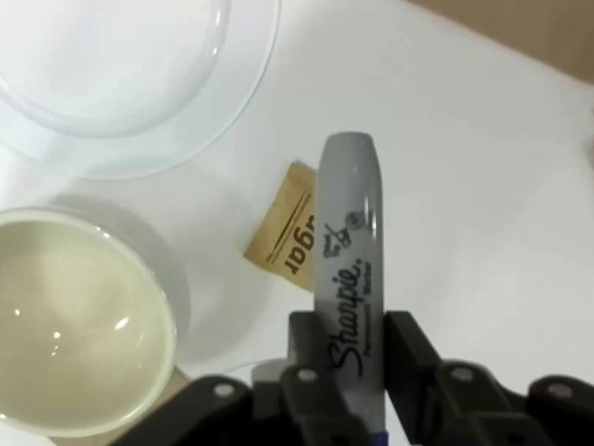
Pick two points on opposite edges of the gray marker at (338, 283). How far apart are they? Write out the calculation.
Physical size ≈ 1.9 cm
Endpoints: (315, 284), (382, 283)
Size in pixels = √((382 - 315)² + (284 - 283)²) = 67 px
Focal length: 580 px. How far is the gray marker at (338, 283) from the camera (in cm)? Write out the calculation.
Distance from the camera = focal length × physical size / size in pixels = 580 × 1.9 / 67 = 16.4 cm
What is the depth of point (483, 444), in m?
0.096
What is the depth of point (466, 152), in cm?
31.0
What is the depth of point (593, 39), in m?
0.284
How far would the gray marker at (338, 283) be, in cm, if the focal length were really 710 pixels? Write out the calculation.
Distance from the camera = focal length × physical size / size in pixels = 710 × 1.9 / 67 = 20.1 cm
